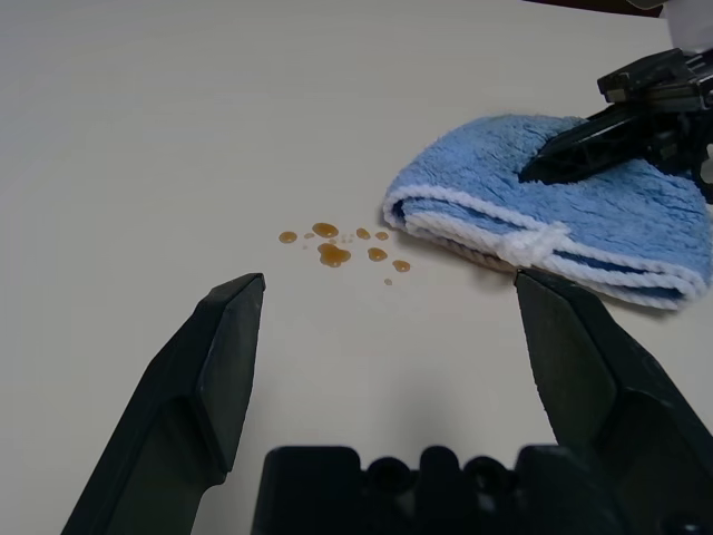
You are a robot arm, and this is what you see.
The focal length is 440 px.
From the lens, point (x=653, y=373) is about 8.1 centimeters away.
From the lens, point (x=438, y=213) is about 25.7 centimeters away.
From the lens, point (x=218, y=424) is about 8.7 centimeters away.
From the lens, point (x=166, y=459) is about 7.6 centimeters away.
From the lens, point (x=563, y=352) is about 10.0 centimeters away.
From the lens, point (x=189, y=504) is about 8.3 centimeters away.
